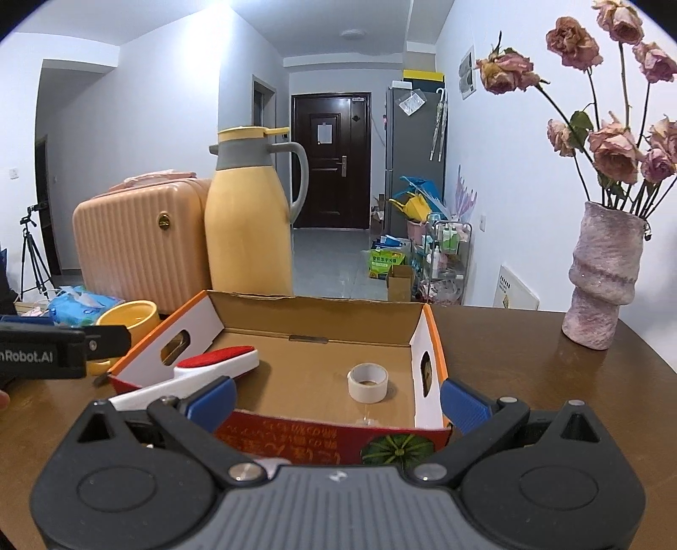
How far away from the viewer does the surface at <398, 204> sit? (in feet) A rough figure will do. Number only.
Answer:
8
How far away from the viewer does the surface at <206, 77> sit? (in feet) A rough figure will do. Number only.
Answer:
7
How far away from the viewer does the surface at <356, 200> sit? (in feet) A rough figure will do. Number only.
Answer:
14
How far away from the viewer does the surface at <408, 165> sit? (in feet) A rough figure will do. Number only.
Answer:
9
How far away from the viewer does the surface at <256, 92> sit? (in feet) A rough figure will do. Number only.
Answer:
10
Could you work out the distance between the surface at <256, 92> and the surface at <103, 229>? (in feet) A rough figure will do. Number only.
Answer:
12
